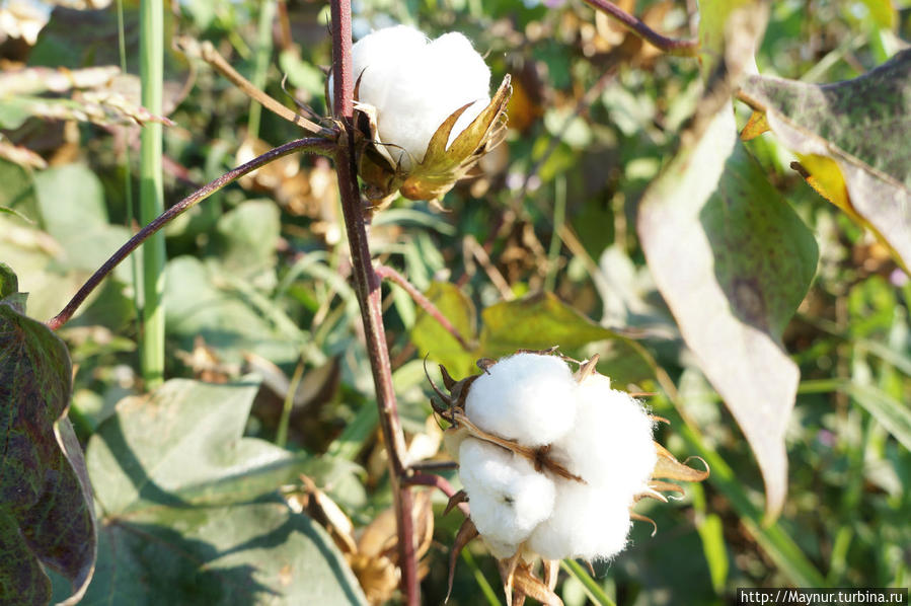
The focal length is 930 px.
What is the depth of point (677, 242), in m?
0.26
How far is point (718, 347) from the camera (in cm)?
25.6
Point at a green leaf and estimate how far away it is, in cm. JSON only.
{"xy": [733, 282], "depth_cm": 27.1}
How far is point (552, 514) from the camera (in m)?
0.29
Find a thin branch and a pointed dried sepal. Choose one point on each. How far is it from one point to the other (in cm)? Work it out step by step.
Thin branch: at (179, 210), depth ≈ 28.9 cm
Pointed dried sepal: at (435, 155), depth ≈ 29.8 cm
Offset in the image plane ≈ 8.1 cm
Depth offset = 29.8 − 28.9 = 0.9 cm
Total distance = √(offset in the image plane² + depth offset²) = √(8.1² + 0.9²) = 8.1 cm
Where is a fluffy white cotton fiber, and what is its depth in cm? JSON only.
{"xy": [564, 441], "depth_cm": 29.7}
